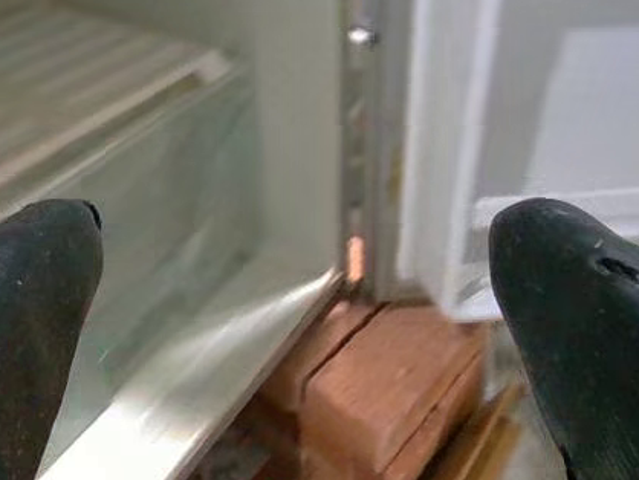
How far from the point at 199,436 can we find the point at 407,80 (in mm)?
325

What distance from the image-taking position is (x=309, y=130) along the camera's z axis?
539mm

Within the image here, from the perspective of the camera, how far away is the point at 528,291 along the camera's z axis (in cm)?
9.5

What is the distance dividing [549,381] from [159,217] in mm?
436

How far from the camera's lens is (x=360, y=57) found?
0.478m

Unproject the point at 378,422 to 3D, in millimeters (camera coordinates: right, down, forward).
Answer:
(52, 167, 592)

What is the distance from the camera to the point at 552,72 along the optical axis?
1.556ft

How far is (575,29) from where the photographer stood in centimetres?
45.0

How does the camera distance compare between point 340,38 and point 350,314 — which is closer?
point 340,38

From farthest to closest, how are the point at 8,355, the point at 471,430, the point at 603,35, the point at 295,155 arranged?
the point at 471,430 > the point at 295,155 > the point at 603,35 > the point at 8,355

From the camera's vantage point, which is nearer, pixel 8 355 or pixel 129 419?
pixel 8 355

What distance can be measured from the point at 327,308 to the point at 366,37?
0.933ft

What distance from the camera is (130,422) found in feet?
1.671

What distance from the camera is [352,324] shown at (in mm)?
652

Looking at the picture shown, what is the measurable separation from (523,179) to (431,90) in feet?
0.435

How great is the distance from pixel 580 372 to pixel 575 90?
17.90 inches

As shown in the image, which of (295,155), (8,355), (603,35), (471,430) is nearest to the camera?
(8,355)

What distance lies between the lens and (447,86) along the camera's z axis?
0.433m

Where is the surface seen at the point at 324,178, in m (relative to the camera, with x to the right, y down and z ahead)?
(0.004, -0.056, 0.567)

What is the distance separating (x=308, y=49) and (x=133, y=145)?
159 mm

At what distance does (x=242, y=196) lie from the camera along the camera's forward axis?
1.948 feet

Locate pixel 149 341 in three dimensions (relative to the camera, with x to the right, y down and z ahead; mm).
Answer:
(-148, 88, 536)
